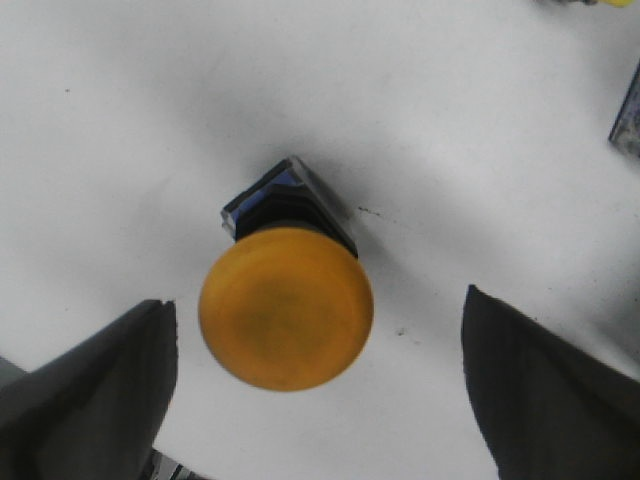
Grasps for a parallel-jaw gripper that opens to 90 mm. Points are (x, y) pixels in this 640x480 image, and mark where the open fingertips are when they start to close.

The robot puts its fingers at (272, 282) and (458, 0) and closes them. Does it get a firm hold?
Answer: No

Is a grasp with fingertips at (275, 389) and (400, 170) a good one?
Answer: Yes

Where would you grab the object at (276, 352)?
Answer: [[175, 262], [400, 270]]

